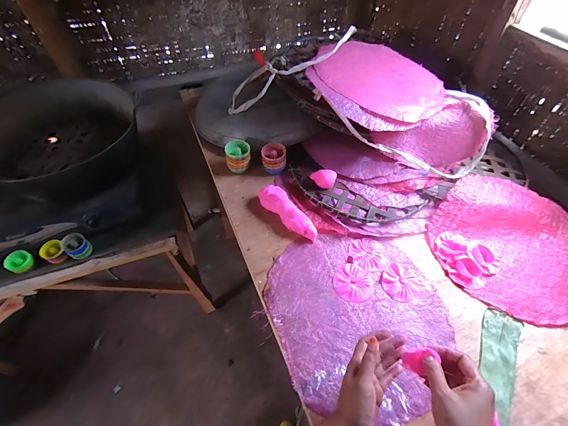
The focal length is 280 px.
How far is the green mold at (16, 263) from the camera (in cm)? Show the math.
Endpoints: (2, 262), (34, 262)
Real size: about 9.6 cm
Apparent size = 34 - 2 = 32 px
Distance from the camera = focal length * real size / apparent size = 280 * 9.6 / 32 = 84.0 cm
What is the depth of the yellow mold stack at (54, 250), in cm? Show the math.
Endpoints: (38, 255), (66, 255)
Real size: about 8.6 cm
Apparent size = 66 - 38 = 28 px
Distance from the camera = focal length * real size / apparent size = 280 * 8.6 / 28 = 86.0 cm
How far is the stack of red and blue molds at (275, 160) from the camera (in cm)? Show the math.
Endpoints: (273, 142), (273, 174)
Real size: about 8.5 cm
Apparent size = 174 - 142 = 32 px
Distance from the camera = focal length * real size / apparent size = 280 * 8.5 / 32 = 74.4 cm
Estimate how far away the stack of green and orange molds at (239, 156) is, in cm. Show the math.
Endpoints: (237, 139), (237, 174)
Real size: about 9.0 cm
Apparent size = 174 - 139 = 35 px
Distance from the camera = focal length * real size / apparent size = 280 * 9.0 / 35 = 72.0 cm
